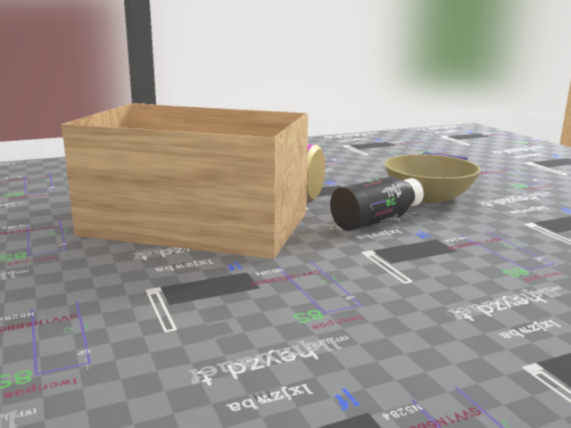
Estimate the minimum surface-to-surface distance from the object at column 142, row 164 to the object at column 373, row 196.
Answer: approximately 3 centimetres
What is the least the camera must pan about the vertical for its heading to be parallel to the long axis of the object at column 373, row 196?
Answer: approximately 53°
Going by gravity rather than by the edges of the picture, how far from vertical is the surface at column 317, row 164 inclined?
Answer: approximately 0°
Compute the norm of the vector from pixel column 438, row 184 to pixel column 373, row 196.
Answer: approximately 10 centimetres
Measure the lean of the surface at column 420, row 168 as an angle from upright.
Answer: approximately 30°
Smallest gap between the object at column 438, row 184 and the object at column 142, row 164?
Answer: approximately 11 centimetres
